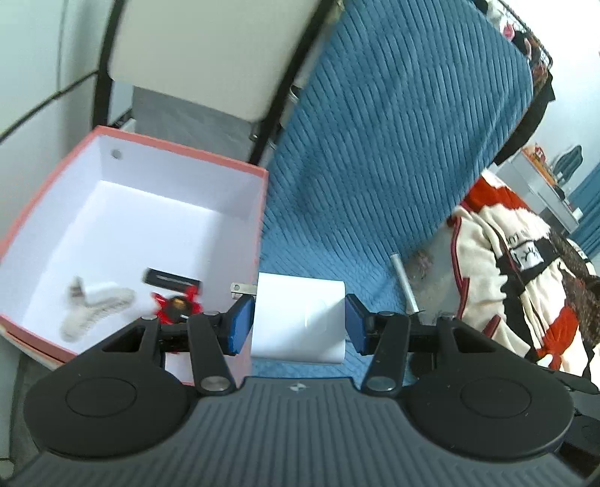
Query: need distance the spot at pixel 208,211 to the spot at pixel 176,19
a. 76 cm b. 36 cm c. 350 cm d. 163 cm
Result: b. 36 cm
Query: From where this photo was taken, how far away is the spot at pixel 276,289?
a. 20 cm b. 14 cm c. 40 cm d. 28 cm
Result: b. 14 cm
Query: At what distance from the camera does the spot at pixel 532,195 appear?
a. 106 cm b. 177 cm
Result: b. 177 cm
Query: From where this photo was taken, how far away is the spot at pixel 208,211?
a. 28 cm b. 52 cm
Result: b. 52 cm
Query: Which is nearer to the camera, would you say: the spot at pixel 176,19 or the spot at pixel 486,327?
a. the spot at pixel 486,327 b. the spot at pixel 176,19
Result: b. the spot at pixel 176,19
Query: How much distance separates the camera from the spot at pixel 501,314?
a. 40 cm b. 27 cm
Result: a. 40 cm
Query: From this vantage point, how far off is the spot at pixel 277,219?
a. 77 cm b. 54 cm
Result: b. 54 cm
